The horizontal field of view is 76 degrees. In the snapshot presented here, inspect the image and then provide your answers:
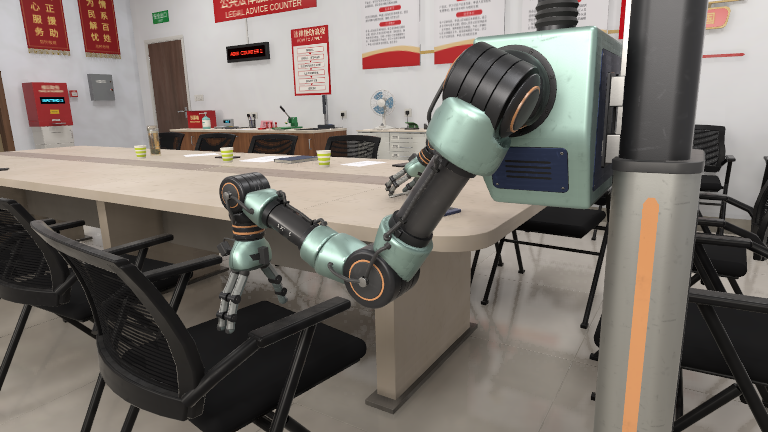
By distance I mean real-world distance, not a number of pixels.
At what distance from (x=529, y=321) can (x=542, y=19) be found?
1.879 metres

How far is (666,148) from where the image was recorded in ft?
2.177

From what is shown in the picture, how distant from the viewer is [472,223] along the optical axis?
125.5 centimetres

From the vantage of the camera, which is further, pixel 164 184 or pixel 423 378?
pixel 164 184

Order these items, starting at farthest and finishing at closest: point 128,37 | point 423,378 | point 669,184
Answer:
point 128,37
point 423,378
point 669,184

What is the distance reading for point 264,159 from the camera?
9.538 feet

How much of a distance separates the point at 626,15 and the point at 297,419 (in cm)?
154.2

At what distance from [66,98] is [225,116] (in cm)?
200.0

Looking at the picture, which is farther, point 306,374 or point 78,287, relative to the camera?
point 78,287

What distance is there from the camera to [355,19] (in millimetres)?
5231

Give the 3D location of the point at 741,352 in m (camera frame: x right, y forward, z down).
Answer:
(0.819, 1.122, 0.313)

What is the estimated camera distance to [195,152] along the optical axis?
3489 mm

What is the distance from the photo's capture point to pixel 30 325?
8.174ft

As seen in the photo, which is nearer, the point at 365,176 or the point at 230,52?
the point at 365,176

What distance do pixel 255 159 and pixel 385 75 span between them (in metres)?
2.651

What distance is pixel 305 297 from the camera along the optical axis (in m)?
2.766

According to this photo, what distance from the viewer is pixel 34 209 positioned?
3.689 m

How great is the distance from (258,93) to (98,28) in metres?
2.729

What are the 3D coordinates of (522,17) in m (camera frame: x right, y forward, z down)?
(1.218, 4.307, -1.745)

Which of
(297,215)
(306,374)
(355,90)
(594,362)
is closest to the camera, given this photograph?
(297,215)

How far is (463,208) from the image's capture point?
143.4 centimetres

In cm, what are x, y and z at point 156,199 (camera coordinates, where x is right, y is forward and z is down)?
(-79.8, 171.8, -5.8)

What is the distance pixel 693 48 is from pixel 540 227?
1798 millimetres
